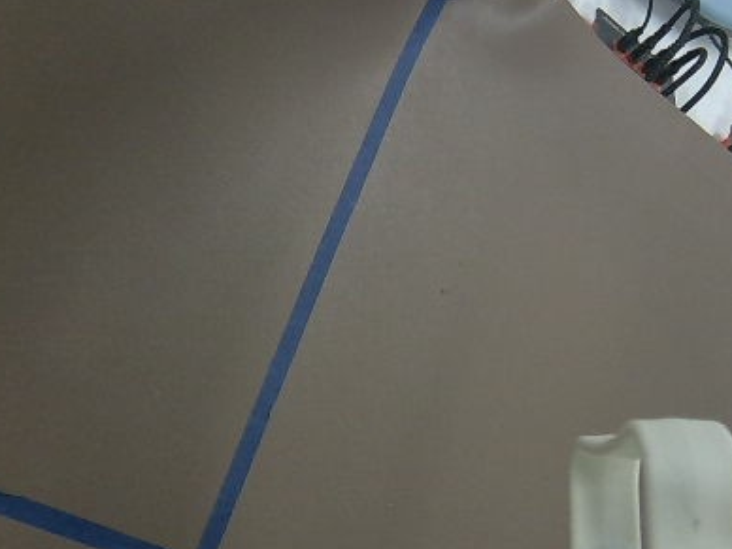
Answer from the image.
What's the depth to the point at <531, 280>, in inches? approx. 20.8 in
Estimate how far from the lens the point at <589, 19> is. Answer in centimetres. approx. 73.0 cm
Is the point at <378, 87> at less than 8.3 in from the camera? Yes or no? no
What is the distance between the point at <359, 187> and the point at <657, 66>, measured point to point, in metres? approx. 0.344 m
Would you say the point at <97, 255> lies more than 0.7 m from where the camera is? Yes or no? no
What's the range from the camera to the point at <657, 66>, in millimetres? approx. 700 mm
